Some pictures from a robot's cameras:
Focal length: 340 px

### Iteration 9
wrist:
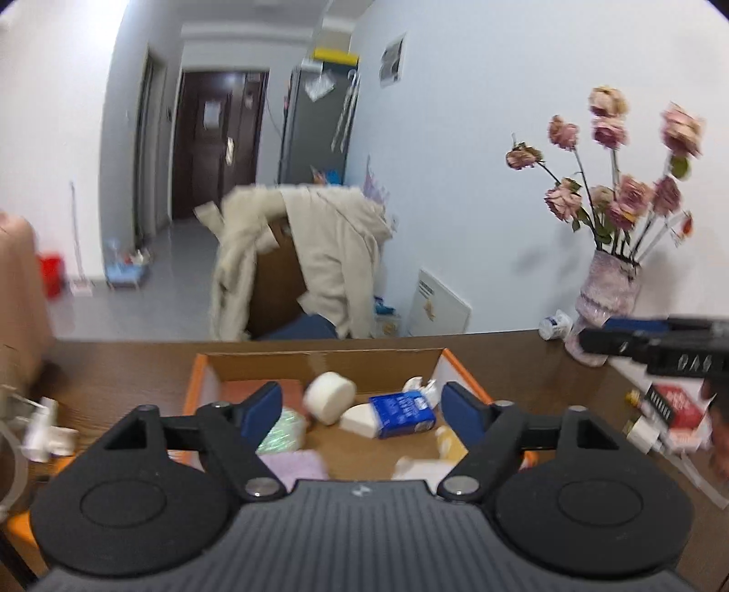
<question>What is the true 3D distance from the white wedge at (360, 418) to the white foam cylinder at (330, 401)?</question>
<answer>I'd say 4.4 cm.</answer>
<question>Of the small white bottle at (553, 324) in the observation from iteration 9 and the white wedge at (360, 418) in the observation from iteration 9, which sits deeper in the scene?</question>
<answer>The small white bottle is farther.</answer>

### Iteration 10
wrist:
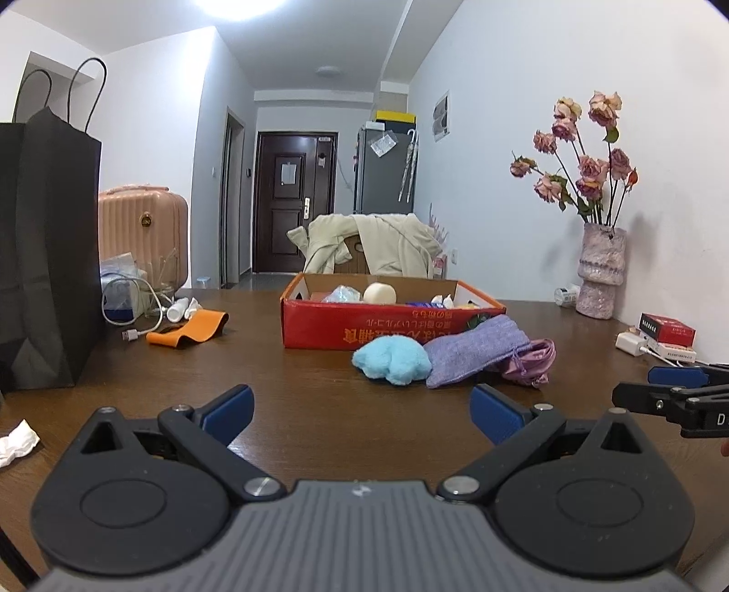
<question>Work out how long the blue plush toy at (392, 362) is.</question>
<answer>It comes to about 9.3 cm.</answer>
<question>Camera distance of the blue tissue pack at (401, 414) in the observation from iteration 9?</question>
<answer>39.9 cm or so.</answer>
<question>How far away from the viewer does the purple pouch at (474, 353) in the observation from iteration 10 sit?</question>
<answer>About 39.1 cm.</answer>
